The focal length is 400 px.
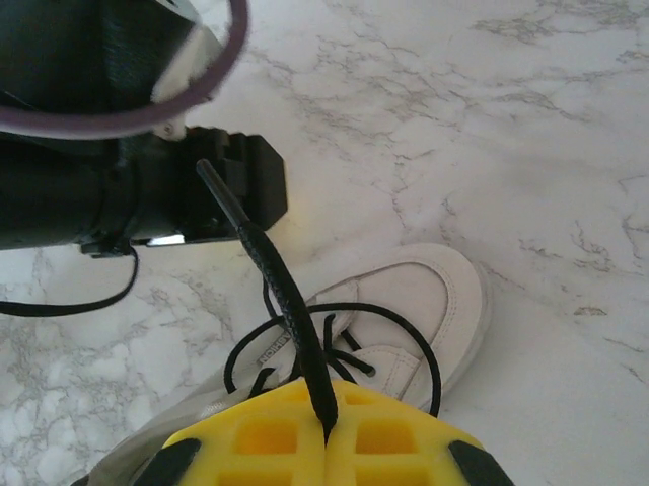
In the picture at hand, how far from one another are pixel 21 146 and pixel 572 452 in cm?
26.2

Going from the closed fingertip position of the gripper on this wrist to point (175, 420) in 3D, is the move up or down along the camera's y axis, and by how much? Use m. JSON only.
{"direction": "down", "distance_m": 0.045}

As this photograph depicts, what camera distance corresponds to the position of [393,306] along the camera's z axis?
0.647 ft

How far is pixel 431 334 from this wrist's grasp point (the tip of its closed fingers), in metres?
0.106

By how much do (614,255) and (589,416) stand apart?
0.291 feet

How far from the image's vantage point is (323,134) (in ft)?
1.118

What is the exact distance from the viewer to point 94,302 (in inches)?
12.89

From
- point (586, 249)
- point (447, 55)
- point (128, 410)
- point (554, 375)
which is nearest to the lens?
point (554, 375)

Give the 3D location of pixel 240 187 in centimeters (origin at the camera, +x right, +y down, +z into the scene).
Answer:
(-4.6, -3.2, 22.1)

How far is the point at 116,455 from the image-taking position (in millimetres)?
184

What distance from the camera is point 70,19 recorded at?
0.347 feet

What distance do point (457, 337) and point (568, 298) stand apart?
0.078 m

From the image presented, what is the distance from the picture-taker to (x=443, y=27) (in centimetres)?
35.4

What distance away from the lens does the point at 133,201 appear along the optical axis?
7.18 inches

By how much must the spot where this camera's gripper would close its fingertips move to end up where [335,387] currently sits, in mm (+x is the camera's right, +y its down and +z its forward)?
(2, -6, -10)

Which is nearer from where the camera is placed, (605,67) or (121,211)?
(121,211)

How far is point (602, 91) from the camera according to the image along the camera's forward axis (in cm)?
27.0

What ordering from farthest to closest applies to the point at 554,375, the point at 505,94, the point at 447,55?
the point at 447,55 > the point at 505,94 > the point at 554,375

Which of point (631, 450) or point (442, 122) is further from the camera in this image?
point (442, 122)

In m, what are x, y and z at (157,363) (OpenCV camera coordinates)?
(-0.120, 0.085, 0.286)

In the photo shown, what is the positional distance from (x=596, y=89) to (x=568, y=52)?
45 mm

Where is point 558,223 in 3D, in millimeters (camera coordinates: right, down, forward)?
(140, -14, 238)

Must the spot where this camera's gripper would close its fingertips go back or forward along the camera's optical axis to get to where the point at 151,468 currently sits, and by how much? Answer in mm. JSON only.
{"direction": "back", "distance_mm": 35}

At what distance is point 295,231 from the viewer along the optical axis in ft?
0.987

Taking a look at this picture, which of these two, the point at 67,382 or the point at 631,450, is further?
the point at 67,382

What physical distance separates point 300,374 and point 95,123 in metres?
0.127

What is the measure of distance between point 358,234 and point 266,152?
85 mm
